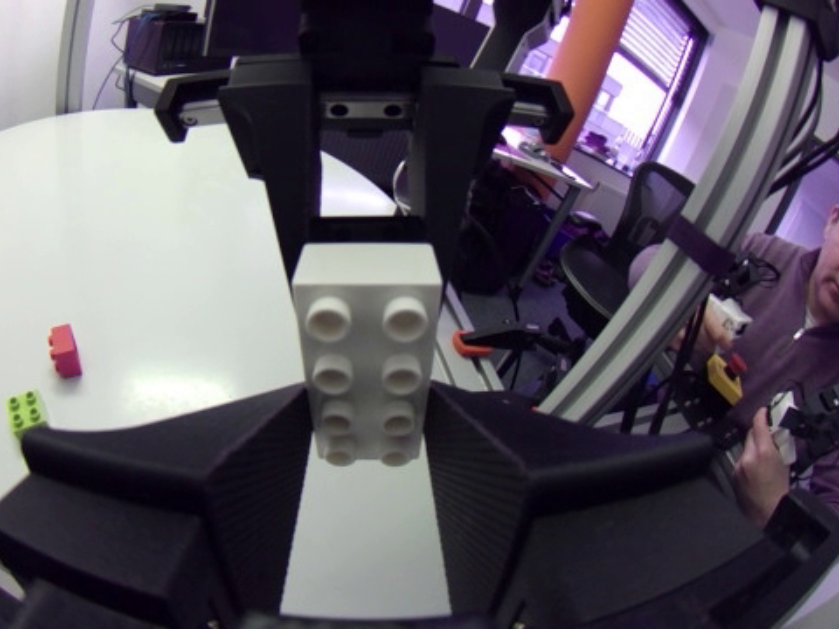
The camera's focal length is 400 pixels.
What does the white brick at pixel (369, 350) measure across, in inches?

Around 1.2 in

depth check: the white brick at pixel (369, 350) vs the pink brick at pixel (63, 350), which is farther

The pink brick

